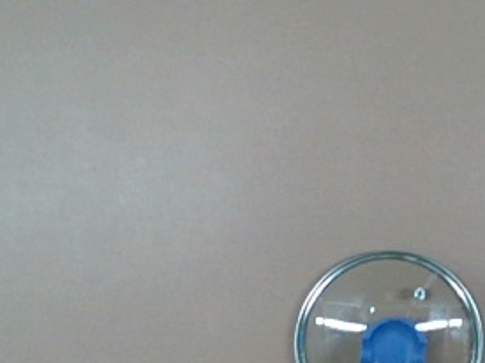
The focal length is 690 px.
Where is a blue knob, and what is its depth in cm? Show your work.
Pixel: (394, 348)
Edge pixels: (363, 351), (424, 355)
Size in the image = sqrt((424 - 363)^2 + (355 - 351)^2) = 61 px
Actual size: about 5.2 cm
Depth = focal length * actual size / size in the image = 690 * 5.2 / 61 = 58.8 cm
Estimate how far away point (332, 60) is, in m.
0.61
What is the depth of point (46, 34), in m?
0.60
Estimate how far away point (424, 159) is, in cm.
62.3
